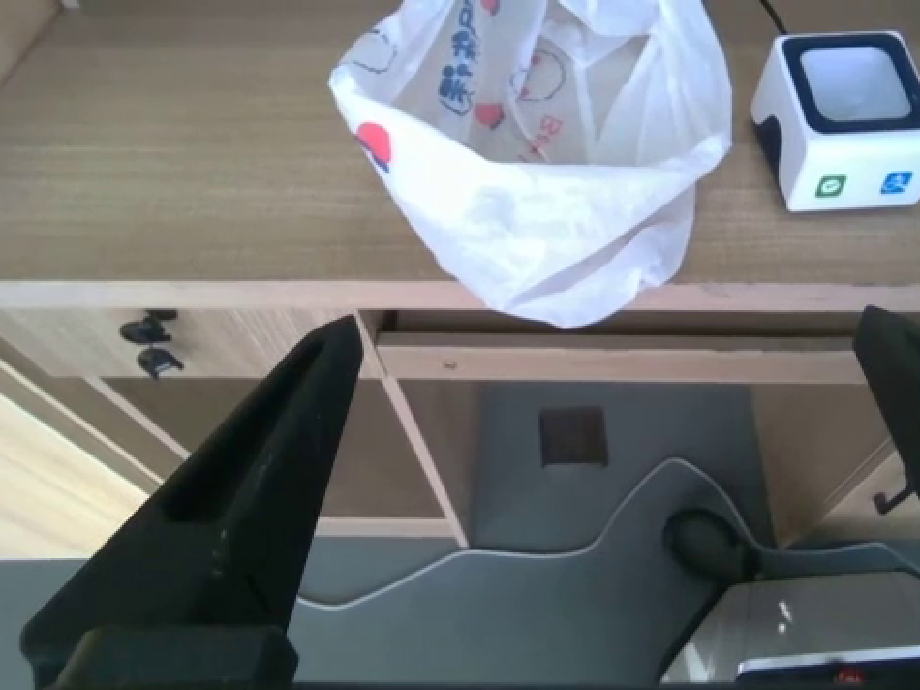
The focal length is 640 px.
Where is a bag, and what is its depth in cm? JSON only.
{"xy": [535, 109], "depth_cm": 50.1}
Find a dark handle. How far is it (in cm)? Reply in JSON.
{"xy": [155, 359], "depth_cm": 47.9}
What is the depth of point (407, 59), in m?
0.41
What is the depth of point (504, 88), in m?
0.51
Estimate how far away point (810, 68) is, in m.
0.43
